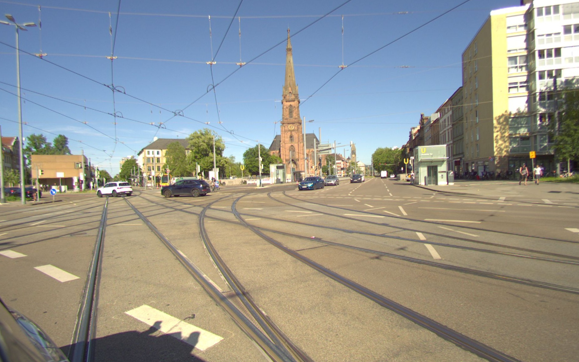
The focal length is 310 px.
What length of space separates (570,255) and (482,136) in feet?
165

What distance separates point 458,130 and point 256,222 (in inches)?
2492

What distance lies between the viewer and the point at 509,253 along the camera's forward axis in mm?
5904

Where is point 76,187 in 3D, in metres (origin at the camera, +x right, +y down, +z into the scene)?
(-40.63, 1.21, 57.89)

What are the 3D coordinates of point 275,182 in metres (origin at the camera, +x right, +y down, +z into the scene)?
(-3.10, 0.27, 65.75)

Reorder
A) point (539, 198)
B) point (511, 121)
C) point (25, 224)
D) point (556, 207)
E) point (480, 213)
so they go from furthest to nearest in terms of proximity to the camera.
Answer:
point (511, 121), point (539, 198), point (556, 207), point (25, 224), point (480, 213)

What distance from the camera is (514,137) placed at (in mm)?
43210

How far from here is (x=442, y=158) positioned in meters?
34.0

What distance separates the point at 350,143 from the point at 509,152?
21488mm

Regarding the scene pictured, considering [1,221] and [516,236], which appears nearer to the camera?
[516,236]

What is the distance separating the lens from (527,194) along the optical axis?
69.1 feet

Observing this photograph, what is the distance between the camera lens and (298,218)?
12.1 m

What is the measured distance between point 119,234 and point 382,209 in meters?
10.8

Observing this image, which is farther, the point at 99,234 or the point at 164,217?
the point at 164,217

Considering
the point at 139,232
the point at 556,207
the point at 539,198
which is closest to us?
the point at 139,232

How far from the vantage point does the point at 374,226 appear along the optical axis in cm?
968

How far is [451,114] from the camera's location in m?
67.5

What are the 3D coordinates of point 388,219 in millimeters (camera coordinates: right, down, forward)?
(3568, 1345, 11224)

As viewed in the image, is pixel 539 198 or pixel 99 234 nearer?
pixel 99 234

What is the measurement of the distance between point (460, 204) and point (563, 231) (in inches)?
329

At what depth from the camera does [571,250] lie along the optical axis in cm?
589

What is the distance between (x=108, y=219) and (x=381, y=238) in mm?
12007

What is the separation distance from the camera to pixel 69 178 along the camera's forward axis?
64993 mm
